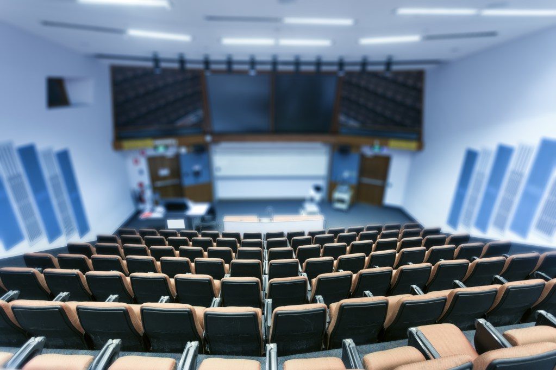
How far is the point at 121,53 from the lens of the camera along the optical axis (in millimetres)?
7844

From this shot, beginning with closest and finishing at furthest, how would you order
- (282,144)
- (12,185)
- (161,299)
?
(161,299) → (12,185) → (282,144)

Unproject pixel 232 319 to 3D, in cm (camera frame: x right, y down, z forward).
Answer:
(-39, 116, 225)

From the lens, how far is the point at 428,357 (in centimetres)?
204

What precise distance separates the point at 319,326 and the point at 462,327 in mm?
1692

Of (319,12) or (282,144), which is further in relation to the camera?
(282,144)

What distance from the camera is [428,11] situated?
4.35 meters

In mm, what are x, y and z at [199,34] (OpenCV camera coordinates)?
(-1765, -3366, 5891)

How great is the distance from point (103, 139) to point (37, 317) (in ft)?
26.8

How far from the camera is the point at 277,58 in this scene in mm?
8633

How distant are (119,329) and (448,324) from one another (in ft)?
9.78

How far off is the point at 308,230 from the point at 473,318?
414 centimetres

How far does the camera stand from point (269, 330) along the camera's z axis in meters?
2.72

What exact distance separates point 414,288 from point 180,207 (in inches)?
306

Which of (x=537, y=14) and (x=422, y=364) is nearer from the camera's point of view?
(x=422, y=364)

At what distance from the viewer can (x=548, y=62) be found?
209 inches

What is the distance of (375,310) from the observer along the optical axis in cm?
239

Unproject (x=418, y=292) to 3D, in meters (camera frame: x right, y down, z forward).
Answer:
(1.65, 1.27, 3.10)

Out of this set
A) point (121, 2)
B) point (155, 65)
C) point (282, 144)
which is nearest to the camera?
point (121, 2)

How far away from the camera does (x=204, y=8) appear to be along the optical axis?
438cm

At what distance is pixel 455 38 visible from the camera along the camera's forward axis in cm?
591

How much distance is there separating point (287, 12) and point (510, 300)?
504 cm
